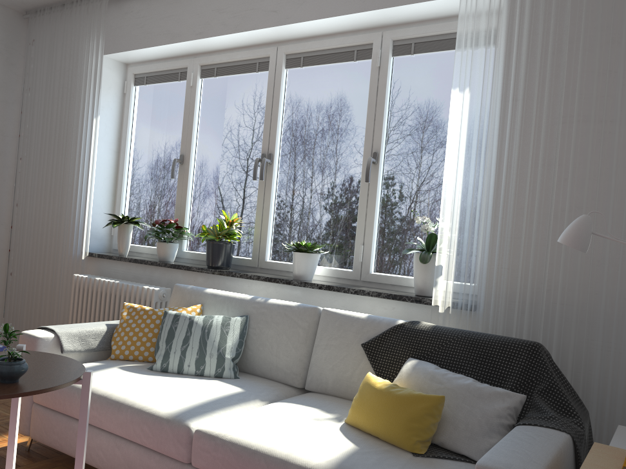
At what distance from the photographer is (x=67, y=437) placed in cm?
253

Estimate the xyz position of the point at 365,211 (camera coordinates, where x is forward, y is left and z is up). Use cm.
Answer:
(332, -31, 13)

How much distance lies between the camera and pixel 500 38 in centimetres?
265

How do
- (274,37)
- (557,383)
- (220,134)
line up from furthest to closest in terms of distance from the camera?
(220,134) > (274,37) > (557,383)

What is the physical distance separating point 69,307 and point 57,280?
455 mm

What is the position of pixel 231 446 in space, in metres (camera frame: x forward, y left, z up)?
(2.03, 0.29, -0.76)

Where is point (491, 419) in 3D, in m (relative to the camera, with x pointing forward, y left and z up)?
(2.01, -0.63, -0.65)

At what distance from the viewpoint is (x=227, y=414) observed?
7.66 feet

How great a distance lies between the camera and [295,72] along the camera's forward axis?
3.70m

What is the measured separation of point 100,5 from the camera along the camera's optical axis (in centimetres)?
431

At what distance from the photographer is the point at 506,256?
8.48ft

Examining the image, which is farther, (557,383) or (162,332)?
(162,332)

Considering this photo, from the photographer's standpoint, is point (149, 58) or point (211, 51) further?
point (149, 58)

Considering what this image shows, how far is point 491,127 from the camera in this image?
265 cm

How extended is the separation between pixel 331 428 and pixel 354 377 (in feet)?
1.48

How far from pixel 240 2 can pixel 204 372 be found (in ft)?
7.63

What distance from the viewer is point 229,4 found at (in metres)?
3.71

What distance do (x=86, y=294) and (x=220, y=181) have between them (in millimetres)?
1229

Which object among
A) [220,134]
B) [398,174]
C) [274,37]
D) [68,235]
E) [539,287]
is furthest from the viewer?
[68,235]

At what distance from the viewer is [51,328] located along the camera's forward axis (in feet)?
9.28

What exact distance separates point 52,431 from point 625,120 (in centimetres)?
283

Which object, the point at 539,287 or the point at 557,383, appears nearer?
the point at 557,383

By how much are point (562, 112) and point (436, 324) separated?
112 centimetres
